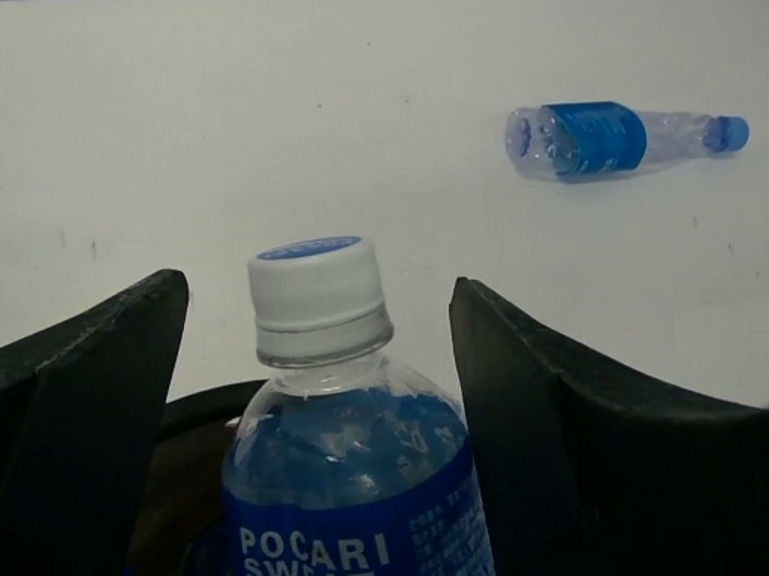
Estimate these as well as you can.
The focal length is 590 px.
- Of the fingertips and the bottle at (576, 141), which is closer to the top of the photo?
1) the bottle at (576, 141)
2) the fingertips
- 1)
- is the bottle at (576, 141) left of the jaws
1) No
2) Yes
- 1)
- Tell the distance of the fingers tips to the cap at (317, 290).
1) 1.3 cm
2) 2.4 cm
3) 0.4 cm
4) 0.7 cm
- 2)
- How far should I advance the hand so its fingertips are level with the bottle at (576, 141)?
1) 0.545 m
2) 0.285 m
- 2)
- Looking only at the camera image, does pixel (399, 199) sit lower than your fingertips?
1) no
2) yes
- 1)
